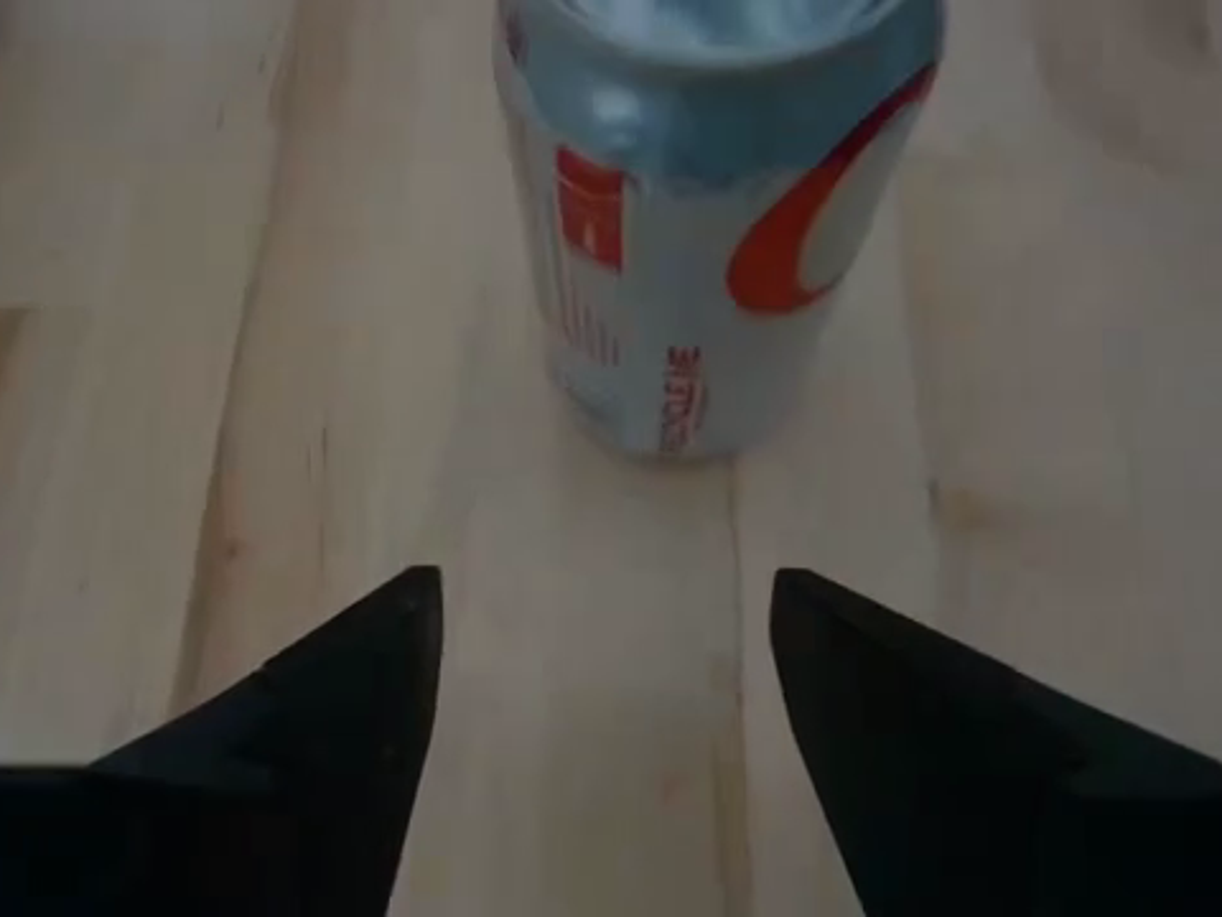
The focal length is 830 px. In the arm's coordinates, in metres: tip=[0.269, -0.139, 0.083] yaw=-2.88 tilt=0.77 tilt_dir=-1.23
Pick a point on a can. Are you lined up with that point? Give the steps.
Can: at (709, 217)
Where the gripper would land if it went straight down: (611, 705)
Gap right in the image ≈ 0.015 m
Gap up in the image ≈ 0.053 m
Image right, in the arm's axes = (cos(yaw), sin(yaw)) = (cos(-2.88), sin(-2.88)) = (-0.966, -0.259)
Image up, in the arm's axes = (-sin(yaw), cos(yaw)) = (0.259, -0.966)
Move = gap right × image right + gap up × image up = 0.015 × (-0.966, -0.259) + 0.053 × (0.259, -0.966) = (-0.001, -0.055) m
Target = tip + move = (0.269, -0.139) + (-0.001, -0.055) = (0.268, -0.194) m
Length of the move = √((-0.001)² + (-0.055)²) = 0.055 m
Lined up (within 0.02 m)? 0.055 ≥ 0.02, so no
